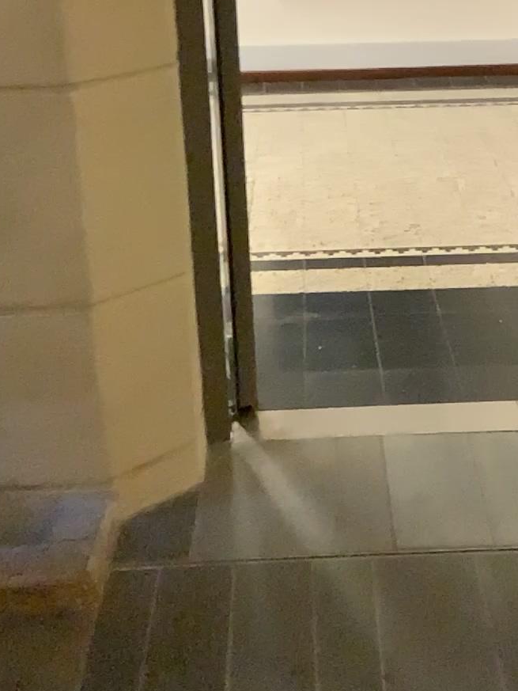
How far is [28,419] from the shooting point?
2.64m

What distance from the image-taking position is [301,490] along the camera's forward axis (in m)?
2.80

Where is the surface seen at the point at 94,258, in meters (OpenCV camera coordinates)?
(-0.32, -0.17, 2.53)

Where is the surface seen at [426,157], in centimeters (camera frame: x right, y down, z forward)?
(65, -73, 487)

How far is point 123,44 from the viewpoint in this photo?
2.39 metres

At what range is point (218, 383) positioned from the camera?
119 inches

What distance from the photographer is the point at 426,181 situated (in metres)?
4.70

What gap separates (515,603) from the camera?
2385mm

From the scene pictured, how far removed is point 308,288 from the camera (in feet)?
12.8

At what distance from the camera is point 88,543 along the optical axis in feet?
8.55

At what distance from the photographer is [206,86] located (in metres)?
2.76
